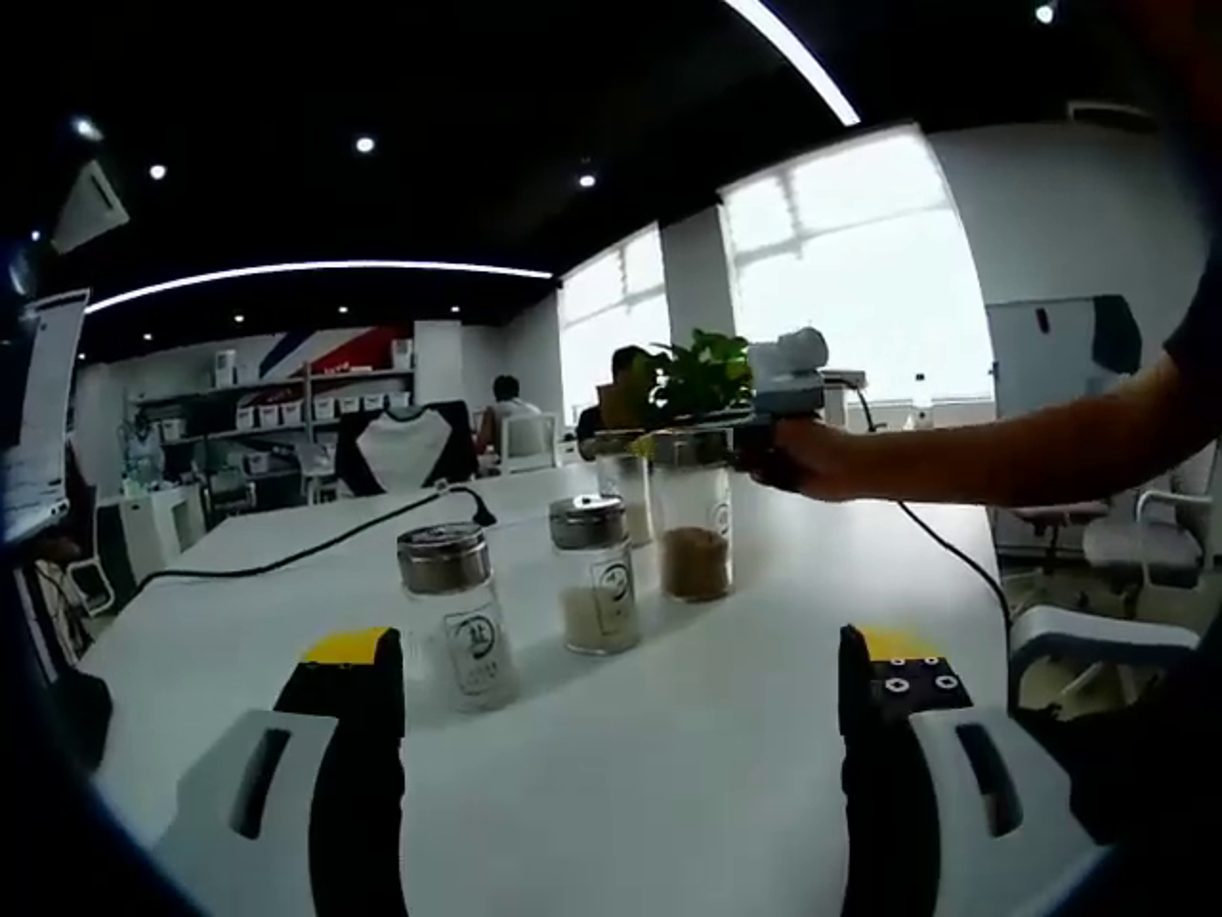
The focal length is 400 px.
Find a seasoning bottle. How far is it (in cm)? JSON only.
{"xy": [587, 524], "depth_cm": 20.6}
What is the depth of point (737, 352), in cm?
97.8
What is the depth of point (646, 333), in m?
3.398
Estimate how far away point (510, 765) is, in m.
0.122
